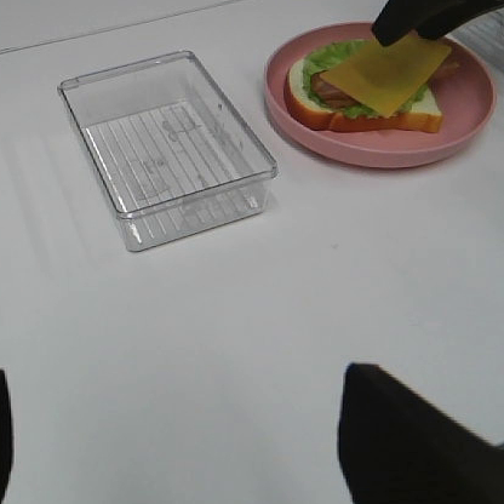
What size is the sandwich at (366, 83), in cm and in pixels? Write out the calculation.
Real span ~ 12.8 cm
Edges: (286, 82), (428, 84)
Span in pixels = sqrt((428 - 286)**2 + (84 - 82)**2) = 142 px
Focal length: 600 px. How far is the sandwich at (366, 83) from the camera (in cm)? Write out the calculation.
Distance = focal length * real span / span in pixels = 600 * 12.8 / 142 = 54.1 cm
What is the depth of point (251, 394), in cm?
39.0
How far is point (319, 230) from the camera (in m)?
0.48
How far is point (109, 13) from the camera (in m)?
0.73
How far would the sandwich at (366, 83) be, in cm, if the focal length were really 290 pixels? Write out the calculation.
Distance = focal length * real span / span in pixels = 290 * 12.8 / 142 = 26.1 cm
